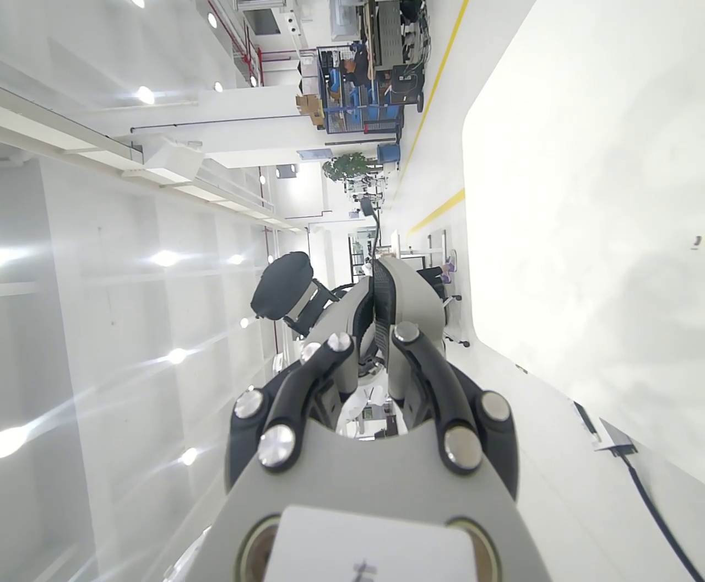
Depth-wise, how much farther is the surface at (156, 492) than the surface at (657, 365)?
About 3.48 m.
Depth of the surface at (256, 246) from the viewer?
Its depth is about 7.14 m.
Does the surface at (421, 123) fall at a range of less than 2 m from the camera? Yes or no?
No.
